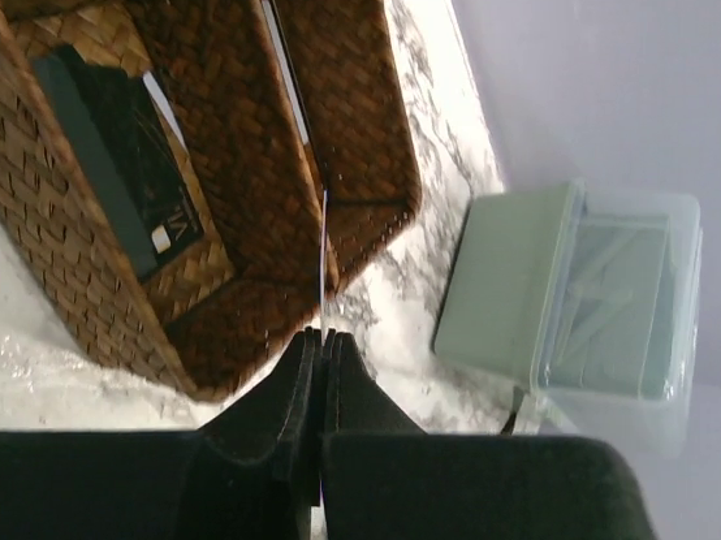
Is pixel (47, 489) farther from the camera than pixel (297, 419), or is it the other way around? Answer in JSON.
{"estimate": "pixel (297, 419)"}

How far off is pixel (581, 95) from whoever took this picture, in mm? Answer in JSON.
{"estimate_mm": 523}

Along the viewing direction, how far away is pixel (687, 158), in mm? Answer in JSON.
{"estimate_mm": 528}

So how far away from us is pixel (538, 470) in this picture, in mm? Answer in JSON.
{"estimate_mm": 32}

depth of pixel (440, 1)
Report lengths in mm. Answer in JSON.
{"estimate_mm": 477}

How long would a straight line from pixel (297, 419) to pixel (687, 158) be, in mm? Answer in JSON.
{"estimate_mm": 581}

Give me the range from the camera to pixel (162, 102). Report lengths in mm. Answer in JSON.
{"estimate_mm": 250}

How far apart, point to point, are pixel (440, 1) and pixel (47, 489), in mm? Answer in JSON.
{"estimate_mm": 527}

